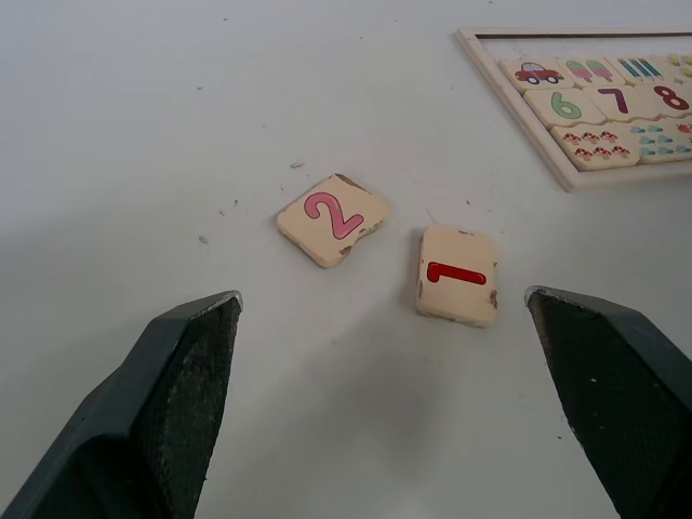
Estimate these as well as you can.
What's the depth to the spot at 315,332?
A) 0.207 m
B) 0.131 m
B
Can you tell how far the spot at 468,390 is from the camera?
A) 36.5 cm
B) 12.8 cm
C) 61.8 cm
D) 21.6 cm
B
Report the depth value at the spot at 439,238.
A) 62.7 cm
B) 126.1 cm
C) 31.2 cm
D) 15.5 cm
D
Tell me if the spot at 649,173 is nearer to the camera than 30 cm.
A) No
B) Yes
B
